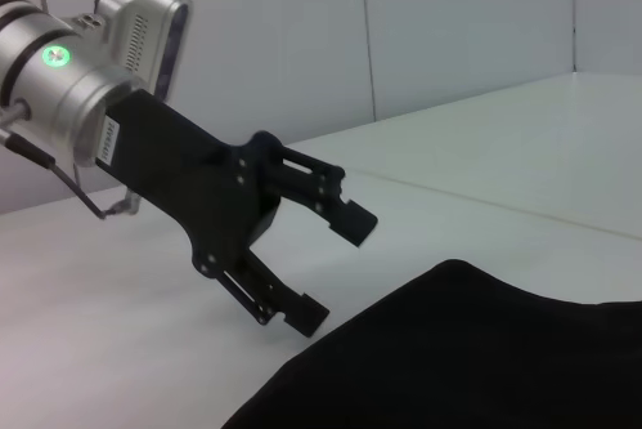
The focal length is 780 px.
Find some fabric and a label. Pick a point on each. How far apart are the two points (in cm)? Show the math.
Fabric: at (461, 365), depth ≈ 40.1 cm
Label: at (110, 133), depth ≈ 43.0 cm
Gap in the image plane ≈ 22.4 cm
Depth gap = 43.0 − 40.1 = 2.9 cm
Straight-line distance = √(gap in the image plane² + depth gap²) = √(22.4² + 2.9²) = 22.6 cm
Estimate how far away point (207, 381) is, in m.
0.411
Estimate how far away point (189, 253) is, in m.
0.609
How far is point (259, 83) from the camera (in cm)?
96.2
